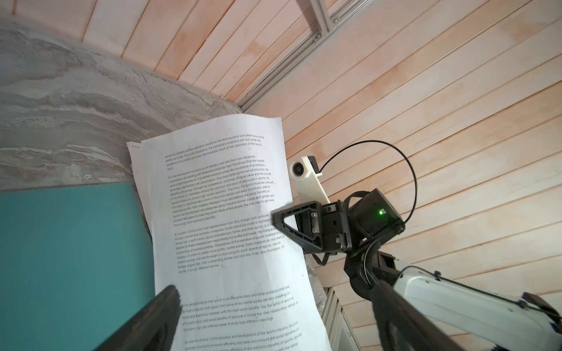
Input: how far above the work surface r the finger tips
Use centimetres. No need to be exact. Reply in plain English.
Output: I'd estimate 25 centimeters.
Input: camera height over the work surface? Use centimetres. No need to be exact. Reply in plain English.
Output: The camera is at 31 centimeters.
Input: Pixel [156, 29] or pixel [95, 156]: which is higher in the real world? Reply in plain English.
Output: It's pixel [156, 29].
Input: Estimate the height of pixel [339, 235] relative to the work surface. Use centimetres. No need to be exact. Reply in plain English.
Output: It's 23 centimeters up.
